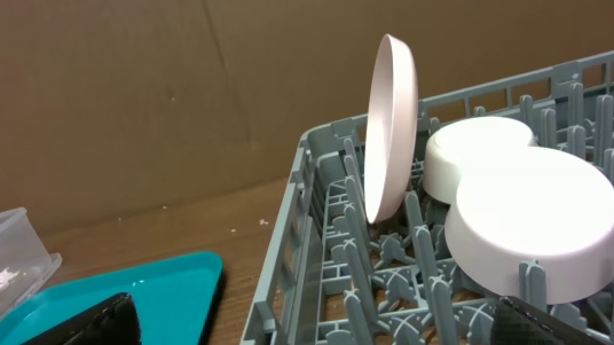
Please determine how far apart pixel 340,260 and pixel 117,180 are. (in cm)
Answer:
49.9 centimeters
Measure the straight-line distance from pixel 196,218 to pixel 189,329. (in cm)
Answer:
26.4 centimeters
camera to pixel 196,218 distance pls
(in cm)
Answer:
61.9 centimeters
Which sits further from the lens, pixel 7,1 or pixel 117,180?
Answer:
pixel 117,180
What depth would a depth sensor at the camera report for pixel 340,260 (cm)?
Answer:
37.8 centimeters
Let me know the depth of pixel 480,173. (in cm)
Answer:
28.4 centimeters
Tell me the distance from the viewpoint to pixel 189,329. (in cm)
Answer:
37.7 centimeters
